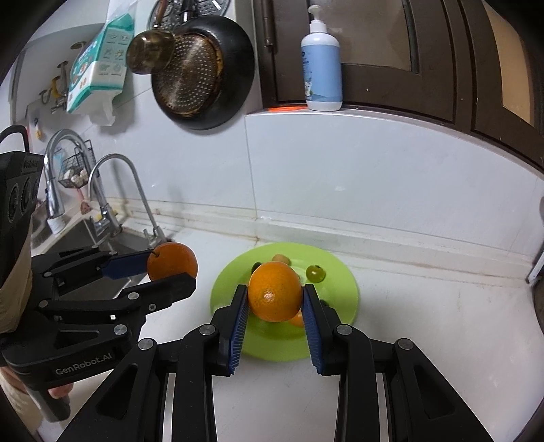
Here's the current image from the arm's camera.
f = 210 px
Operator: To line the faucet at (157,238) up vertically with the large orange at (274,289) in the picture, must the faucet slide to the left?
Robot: no
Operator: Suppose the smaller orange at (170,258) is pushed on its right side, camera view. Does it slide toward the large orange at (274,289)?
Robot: no
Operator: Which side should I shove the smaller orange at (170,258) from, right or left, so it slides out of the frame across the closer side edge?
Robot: right
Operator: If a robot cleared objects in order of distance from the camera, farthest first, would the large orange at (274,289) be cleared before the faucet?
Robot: no
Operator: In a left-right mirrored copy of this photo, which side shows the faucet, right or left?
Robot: right
